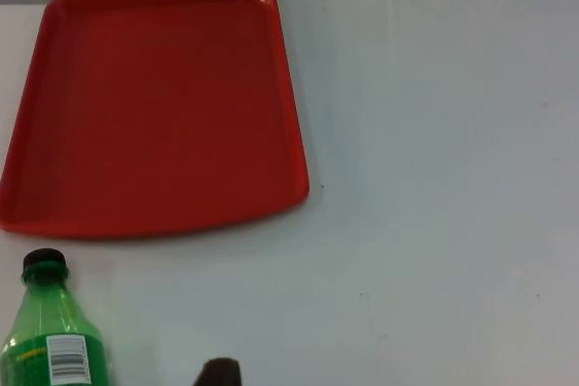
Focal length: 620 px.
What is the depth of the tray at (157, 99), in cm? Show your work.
True size ≈ 26.0 cm
Edge pixels: (17, 119), (291, 85)
Size in the image = √((291 − 17)² + (119 − 85)²) = 276 px
Distance from the camera = focal length × true size / size in the image = 620 × 26.0 / 276 = 58.4 cm
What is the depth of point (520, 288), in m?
0.459
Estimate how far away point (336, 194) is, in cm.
52.7
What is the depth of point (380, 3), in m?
0.713
